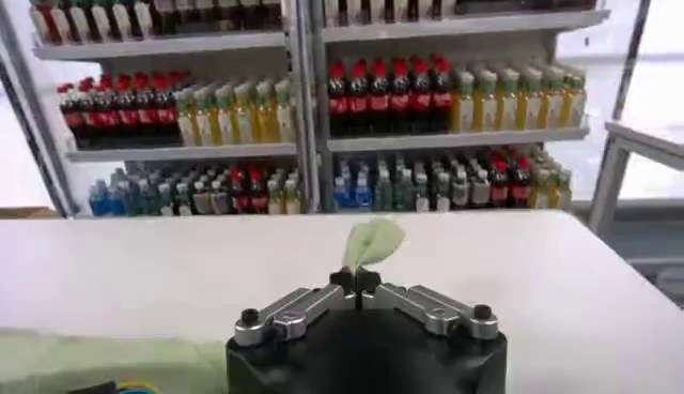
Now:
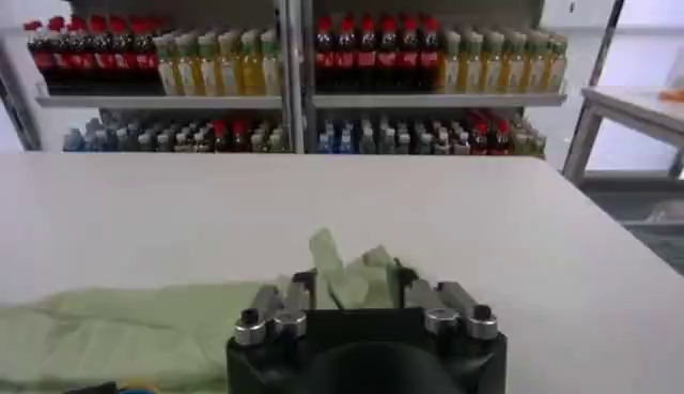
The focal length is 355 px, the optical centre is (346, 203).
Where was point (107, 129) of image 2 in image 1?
[130, 179]
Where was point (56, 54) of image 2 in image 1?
[84, 113]
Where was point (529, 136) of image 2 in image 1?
[552, 171]
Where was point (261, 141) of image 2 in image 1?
[277, 187]
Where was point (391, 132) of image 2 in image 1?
[408, 172]
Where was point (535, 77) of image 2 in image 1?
[554, 113]
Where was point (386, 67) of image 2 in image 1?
[399, 110]
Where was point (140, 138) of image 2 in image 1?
[160, 187]
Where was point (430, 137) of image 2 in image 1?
[447, 176]
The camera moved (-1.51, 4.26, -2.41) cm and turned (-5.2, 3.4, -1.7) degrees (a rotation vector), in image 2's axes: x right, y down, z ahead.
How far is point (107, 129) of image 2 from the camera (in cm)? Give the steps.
Same point in image 1: (130, 179)
Lens distortion: small
Corrected for the turn = (130, 179) rotated by (5.2, -3.4, 1.7) degrees = (99, 138)
Disparity in y = 138 − 129 = 9 px, too small to triangulate
Depth ≈ 136.8 cm
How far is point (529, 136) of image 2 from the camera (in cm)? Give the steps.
Same point in image 1: (552, 171)
Lens distortion: small
Corrected for the turn = (552, 171) rotated by (5.2, -3.4, 1.7) degrees = (528, 145)
Disparity in y = 145 − 136 = 9 px, too small to triangulate
Depth ≈ 131.9 cm
